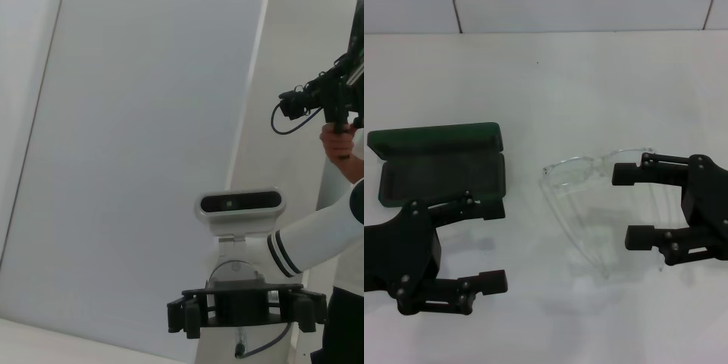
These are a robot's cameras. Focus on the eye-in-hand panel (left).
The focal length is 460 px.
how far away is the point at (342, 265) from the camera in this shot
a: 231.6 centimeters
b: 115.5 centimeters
b: 115.5 centimeters
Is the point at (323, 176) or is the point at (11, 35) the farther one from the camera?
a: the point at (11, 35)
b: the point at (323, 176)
b: the point at (323, 176)
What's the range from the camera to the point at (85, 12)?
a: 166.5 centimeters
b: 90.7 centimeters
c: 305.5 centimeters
b: 90.7 centimeters
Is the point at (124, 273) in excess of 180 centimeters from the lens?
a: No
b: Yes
a: No
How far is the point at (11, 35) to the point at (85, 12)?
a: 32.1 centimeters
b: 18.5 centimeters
b: 18.5 centimeters
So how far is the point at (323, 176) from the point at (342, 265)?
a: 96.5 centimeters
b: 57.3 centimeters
a: 96.5 centimeters
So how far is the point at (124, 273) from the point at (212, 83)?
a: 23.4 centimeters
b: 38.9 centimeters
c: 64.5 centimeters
b: 38.9 centimeters
